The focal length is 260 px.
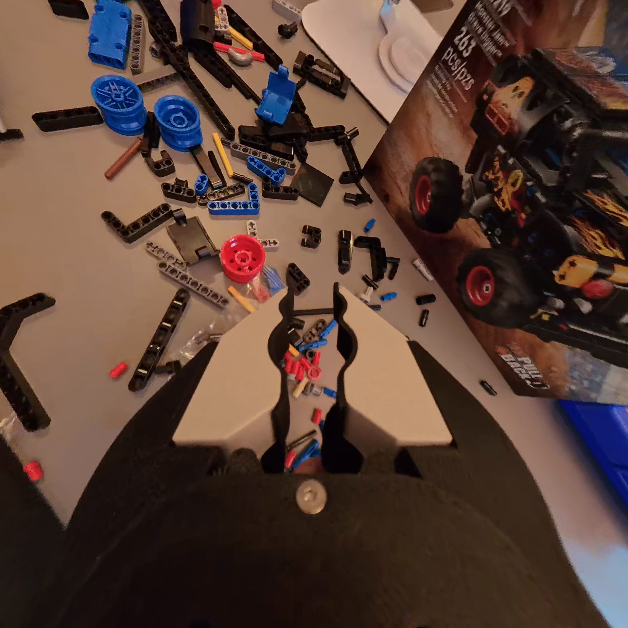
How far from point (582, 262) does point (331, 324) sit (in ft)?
0.523

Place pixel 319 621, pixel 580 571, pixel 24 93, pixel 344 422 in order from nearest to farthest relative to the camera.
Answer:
1. pixel 319 621
2. pixel 344 422
3. pixel 24 93
4. pixel 580 571

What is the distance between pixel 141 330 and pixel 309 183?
17.8cm

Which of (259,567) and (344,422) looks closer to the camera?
(259,567)

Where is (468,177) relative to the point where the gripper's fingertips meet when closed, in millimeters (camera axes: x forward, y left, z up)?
(29, -106, 79)

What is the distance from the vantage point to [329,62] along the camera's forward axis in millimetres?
274

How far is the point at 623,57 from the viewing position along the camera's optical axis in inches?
4.34

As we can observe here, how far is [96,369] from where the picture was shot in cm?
16.5

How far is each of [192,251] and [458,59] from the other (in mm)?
205

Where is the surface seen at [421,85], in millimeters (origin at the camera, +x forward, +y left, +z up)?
(176, -72, 153)

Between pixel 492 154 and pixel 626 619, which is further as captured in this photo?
pixel 626 619

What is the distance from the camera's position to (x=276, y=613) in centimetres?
3.7

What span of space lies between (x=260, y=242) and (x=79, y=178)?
0.425 ft

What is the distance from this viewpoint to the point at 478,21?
0.140 meters

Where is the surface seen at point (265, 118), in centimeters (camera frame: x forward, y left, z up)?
(21.7, 4.0, 16.1)

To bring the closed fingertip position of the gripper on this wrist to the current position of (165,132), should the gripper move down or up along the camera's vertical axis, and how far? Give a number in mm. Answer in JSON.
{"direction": "up", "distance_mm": 122}

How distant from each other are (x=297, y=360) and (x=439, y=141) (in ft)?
0.611

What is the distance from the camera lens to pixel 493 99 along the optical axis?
0.151m

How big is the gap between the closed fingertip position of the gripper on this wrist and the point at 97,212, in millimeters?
164

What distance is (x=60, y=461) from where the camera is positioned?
15.1 centimetres

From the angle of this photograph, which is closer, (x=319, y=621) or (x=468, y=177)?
(x=319, y=621)

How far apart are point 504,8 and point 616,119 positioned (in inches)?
3.01

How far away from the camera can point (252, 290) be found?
0.642ft

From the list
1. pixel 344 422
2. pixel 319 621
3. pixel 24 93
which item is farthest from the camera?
pixel 24 93

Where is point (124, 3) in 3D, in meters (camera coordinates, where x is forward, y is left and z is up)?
(0.221, 0.159, 0.261)

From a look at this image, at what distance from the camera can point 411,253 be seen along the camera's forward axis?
25.2cm

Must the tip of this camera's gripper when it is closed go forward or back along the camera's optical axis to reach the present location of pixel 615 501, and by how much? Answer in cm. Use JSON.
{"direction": "forward", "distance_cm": 10.5}
